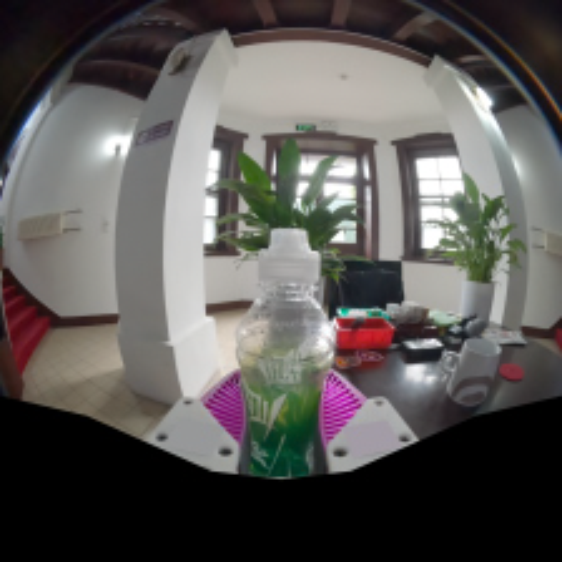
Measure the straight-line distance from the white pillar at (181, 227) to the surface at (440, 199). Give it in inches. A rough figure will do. It comes to 138 inches.
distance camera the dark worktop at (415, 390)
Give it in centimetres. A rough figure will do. Close to 29 centimetres.
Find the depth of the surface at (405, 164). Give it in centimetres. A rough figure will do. Looks like 281 centimetres.
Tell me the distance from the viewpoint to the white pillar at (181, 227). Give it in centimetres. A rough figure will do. The depth is 113 centimetres.
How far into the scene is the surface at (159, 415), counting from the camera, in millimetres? About 924 millimetres.
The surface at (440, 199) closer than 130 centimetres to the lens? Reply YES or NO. NO
